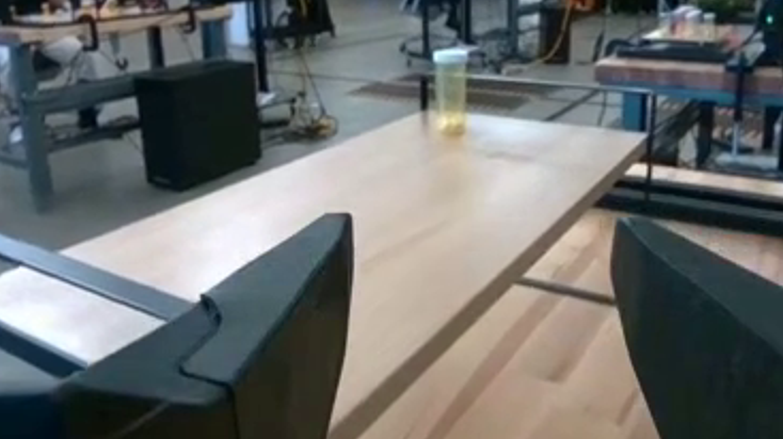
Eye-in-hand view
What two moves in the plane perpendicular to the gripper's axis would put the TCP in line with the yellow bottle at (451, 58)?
0.1 in to the right, 2.9 in down

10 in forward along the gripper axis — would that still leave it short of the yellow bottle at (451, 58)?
yes

